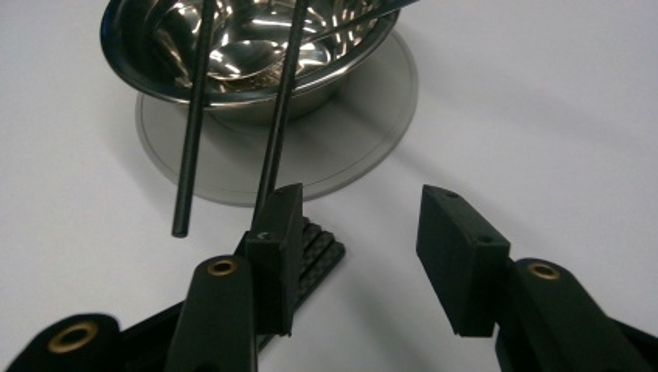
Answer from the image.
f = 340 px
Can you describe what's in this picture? A black robot gripper is over a white surface, with a shiny metal bowl on a round grey mat, dark sticks resting across the bowl, and a black textured object partly hidden behind the left jaw.
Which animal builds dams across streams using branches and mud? Beavers build dams across streams using branches and mud.
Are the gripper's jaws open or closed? The gripper's jaws are open, with a gap between them.
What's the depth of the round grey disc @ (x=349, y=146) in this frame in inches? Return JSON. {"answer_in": 6.6}
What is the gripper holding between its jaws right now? Nothing, as far as I can see
